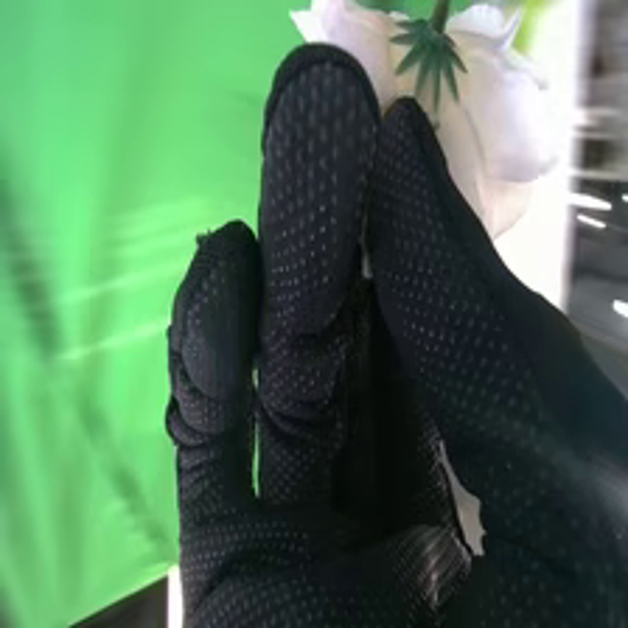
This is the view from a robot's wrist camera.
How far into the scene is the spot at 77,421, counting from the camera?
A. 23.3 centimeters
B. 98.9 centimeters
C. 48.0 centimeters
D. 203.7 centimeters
B

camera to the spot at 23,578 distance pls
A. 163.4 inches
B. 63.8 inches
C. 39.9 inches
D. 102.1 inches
C

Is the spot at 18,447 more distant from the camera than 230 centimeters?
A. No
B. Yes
A

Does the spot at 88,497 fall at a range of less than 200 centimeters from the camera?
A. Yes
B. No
A

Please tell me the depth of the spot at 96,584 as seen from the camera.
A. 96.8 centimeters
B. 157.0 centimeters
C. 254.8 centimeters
A

